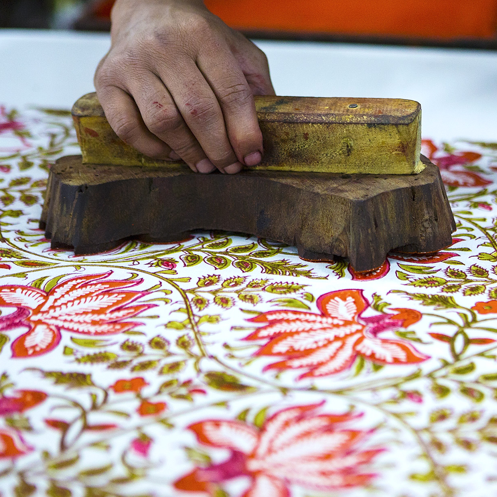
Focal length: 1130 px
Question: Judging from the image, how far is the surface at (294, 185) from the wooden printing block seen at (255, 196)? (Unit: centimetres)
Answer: Approx. 3.3 cm.

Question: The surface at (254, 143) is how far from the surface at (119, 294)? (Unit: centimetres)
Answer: Approx. 12.1 cm.

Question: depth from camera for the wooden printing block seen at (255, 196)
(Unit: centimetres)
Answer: Approx. 69.8 cm.

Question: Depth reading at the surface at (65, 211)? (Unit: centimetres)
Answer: Approx. 68.3 cm.

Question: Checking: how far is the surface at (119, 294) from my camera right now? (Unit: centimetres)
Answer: Approx. 64.1 cm.

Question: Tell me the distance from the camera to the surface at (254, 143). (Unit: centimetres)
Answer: Approx. 68.5 cm.

